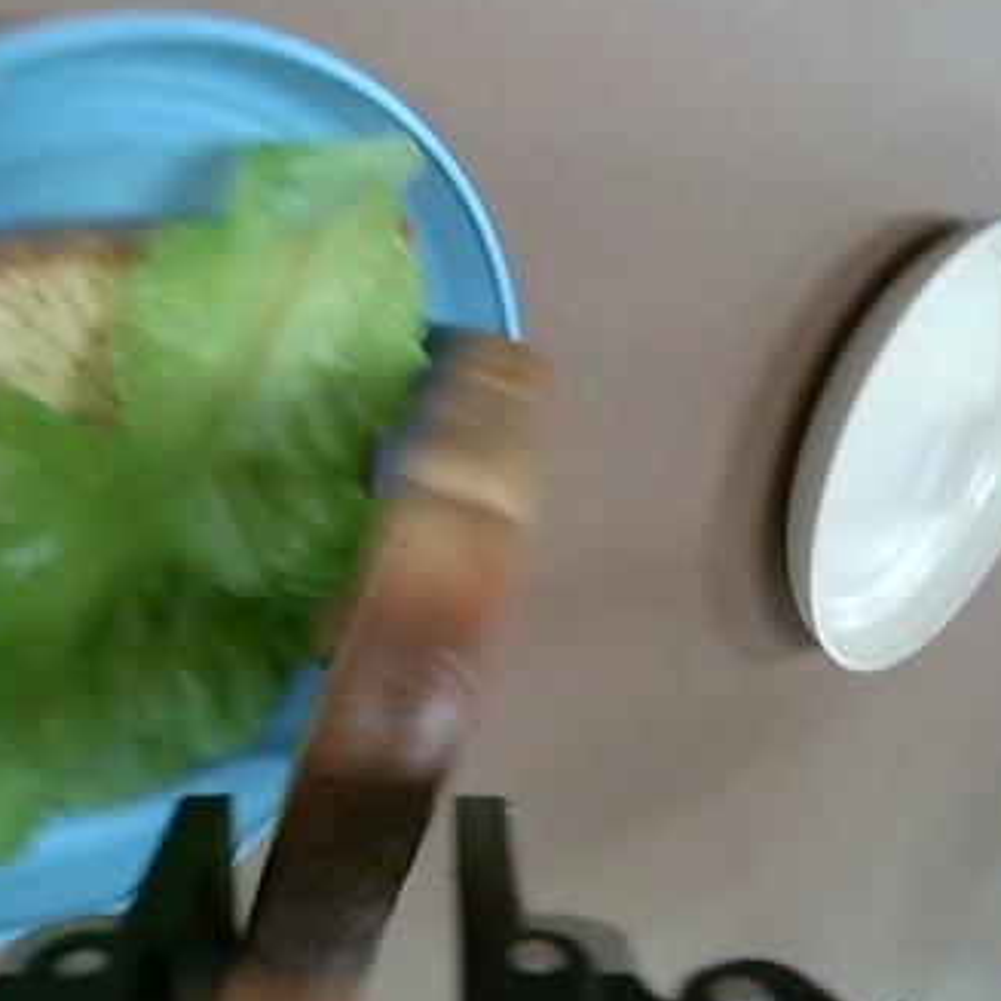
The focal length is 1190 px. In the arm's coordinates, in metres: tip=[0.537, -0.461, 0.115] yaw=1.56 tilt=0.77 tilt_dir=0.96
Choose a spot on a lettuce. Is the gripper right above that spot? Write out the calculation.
Lettuce: pixel (123, 592)
Spot straight below the gripper: (54, 564)
Offset right in the picture: about 0.013 m
Offset up in the picture: about -0.013 m
Picture right, in the arm's axes = (cos(yaw), sin(yaw)) = (cos(1.56), sin(1.56)) = (0.011, 1.000)
Picture up, in the arm's axes = (-sin(yaw), cos(yaw)) = (-1.000, 0.011)
Move = offset right * picture right + offset up * picture up = 0.013 * (0.011, 1.000) + (-0.013) * (-1.000, 0.011) = (0.013, 0.013) m
Target = tip + move = (0.537, -0.461) + (0.013, 0.013) = (0.550, -0.448) m
Length of the move = sqrt(0.013^2 + 0.013^2) = 0.018 m
Lined up (within 0.02 m)? 0.018 < 0.02, so yes
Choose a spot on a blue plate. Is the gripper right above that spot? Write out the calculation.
Blue plate: pixel (111, 117)
Spot straight below the gripper: (54, 564)
Offset right in the picture: about 0.033 m
Offset up in the picture: about 0.077 m
Picture right, in the arm's axes = (cos(yaw), sin(yaw)) = (cos(1.56), sin(1.56)) = (0.011, 1.000)
Picture up, in the arm's axes = (-sin(yaw), cos(yaw)) = (-1.000, 0.011)
Move = offset right * picture right + offset up * picture up = 0.033 * (0.011, 1.000) + 0.077 * (-1.000, 0.011) = (-0.077, 0.034) m
Target = tip + move = (0.537, -0.461) + (-0.077, 0.034) = (0.460, -0.427) m
Length of the move = sqrt((-0.077)^2 + 0.034^2) = 0.084 m
Lined up (within 0.02 m)? 0.084 >= 0.02, so no
